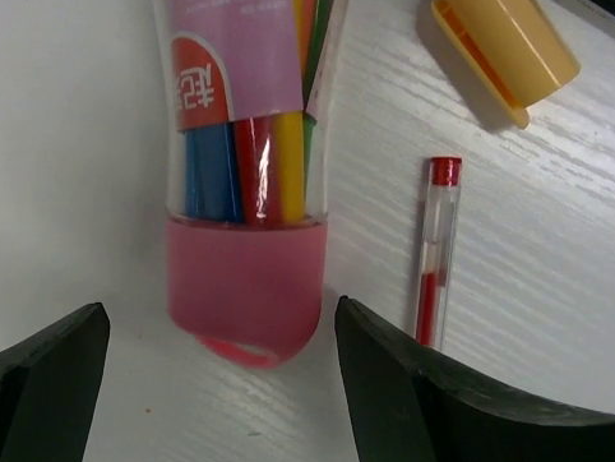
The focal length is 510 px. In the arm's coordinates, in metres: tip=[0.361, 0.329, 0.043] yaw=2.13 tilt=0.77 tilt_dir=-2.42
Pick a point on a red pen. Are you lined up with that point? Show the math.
Red pen: at (444, 169)
Going straight down, the gripper lands at: (220, 311)
Gap right in the picture ~ 0.062 m
Gap up in the picture ~ 0.040 m
Picture right, in the arm's axes = (cos(yaw), sin(yaw)) = (cos(2.13), sin(2.13)) = (-0.531, 0.848)
Picture up, in the arm's axes = (-sin(yaw), cos(yaw)) = (-0.848, -0.531)
Move = gap right * picture right + gap up * picture up = 0.062 * (-0.531, 0.848) + 0.040 * (-0.848, -0.531) = (-0.067, 0.031) m
Target = tip + move = (0.361, 0.329) + (-0.067, 0.031) = (0.294, 0.360) m
Length of the move = sqrt((-0.067)**2 + 0.031**2) = 0.074 m
Lined up (within 0.02 m)? 0.074 >= 0.02, so no
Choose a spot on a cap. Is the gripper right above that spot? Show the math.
Cap: at (486, 12)
Going straight down, the gripper lands at: (220, 311)
Gap right in the picture ~ 0.068 m
Gap up in the picture ~ 0.077 m
Picture right, in the arm's axes = (cos(yaw), sin(yaw)) = (cos(2.13), sin(2.13)) = (-0.531, 0.848)
Picture up, in the arm's axes = (-sin(yaw), cos(yaw)) = (-0.848, -0.531)
Move = gap right * picture right + gap up * picture up = 0.068 * (-0.531, 0.848) + 0.077 * (-0.848, -0.531) = (-0.101, 0.017) m
Target = tip + move = (0.361, 0.329) + (-0.101, 0.017) = (0.260, 0.346) m
Length of the move = sqrt((-0.101)**2 + 0.017**2) = 0.102 m
Lined up (within 0.02 m)? 0.102 >= 0.02, so no
